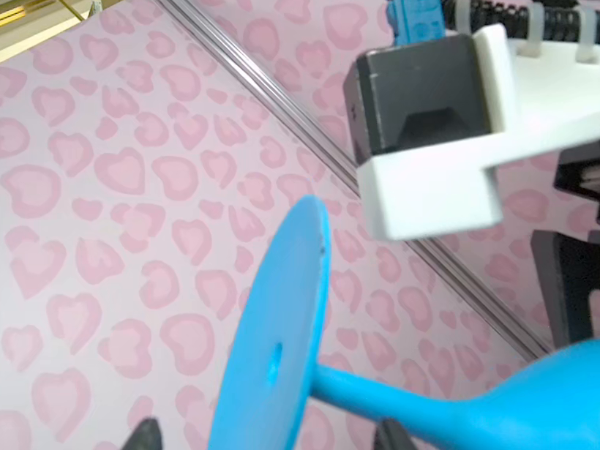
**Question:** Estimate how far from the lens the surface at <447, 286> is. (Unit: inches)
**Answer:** approximately 35.8 in

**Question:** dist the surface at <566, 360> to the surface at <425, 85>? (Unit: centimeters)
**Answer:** approximately 6.6 cm

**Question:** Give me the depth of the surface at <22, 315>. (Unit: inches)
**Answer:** approximately 20.8 in

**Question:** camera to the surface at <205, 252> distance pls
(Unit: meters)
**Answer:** approximately 0.684 m

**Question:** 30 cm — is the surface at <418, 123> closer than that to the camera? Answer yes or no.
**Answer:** yes

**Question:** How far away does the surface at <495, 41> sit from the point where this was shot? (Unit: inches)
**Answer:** approximately 4.6 in

